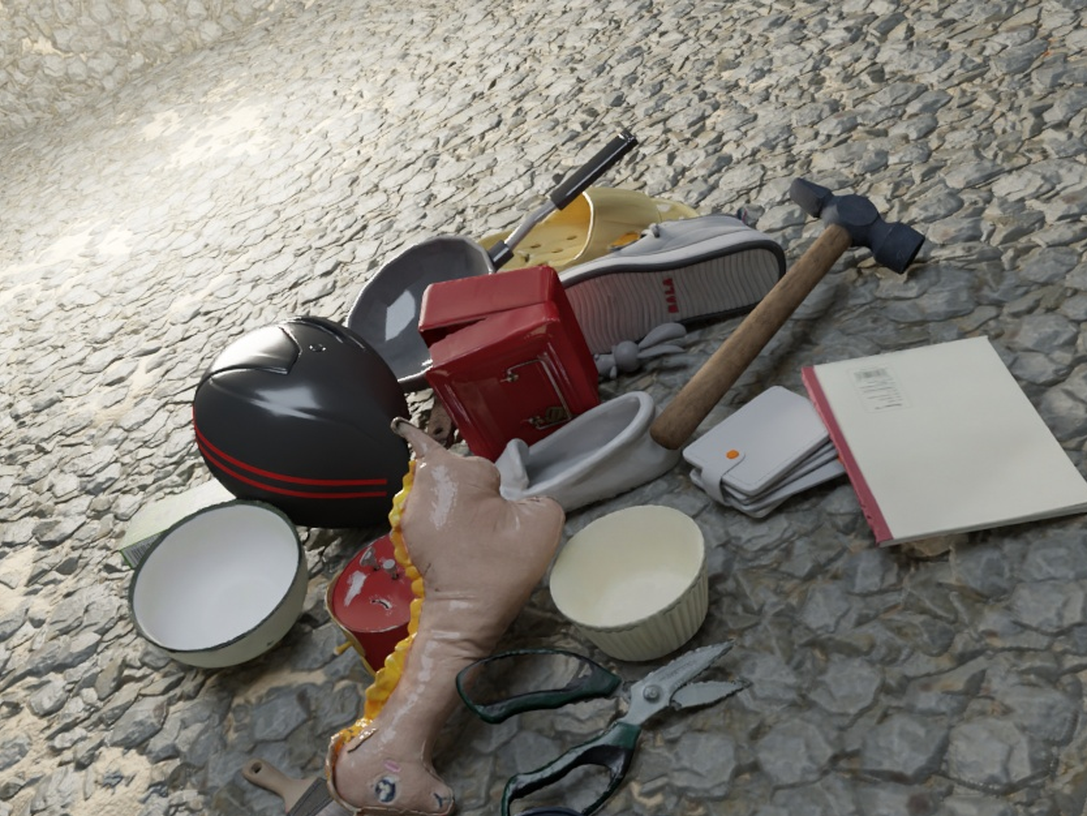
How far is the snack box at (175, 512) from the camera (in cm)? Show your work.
Edges: (120, 550), (218, 482)
Real size across the view ~ 11.9 cm
Size in the image = sqrt((218 - 120)**2 + (550 - 482)**2) = 119 px
Focal length ~ 1200 px
Depth = focal length * real size / size in the image = 1200 * 11.9 / 119 = 120.0 cm
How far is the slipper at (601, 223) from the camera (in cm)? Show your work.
Edges: (503, 268), (669, 199)
Real size across the view ~ 18.7 cm
Size in the image = sqrt((669 - 503)**2 + (268 - 199)**2) = 180 px
Depth = focal length * real size / size in the image = 1200 * 18.7 / 180 = 124.7 cm
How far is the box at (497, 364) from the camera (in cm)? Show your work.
Edges: (465, 278), (535, 443)
Real size across the view ~ 15.8 cm
Size in the image = sqrt((535 - 465)**2 + (443 - 278)**2) = 179 px
Depth = focal length * real size / size in the image = 1200 * 15.8 / 179 = 105.9 cm
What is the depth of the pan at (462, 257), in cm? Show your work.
Edges: (629, 130), (403, 387)
Real size across the view ~ 33.7 cm
Size in the image = sqrt((629 - 403)**2 + (387 - 130)**2) = 342 px
Depth = focal length * real size / size in the image = 1200 * 33.7 / 342 = 118.2 cm
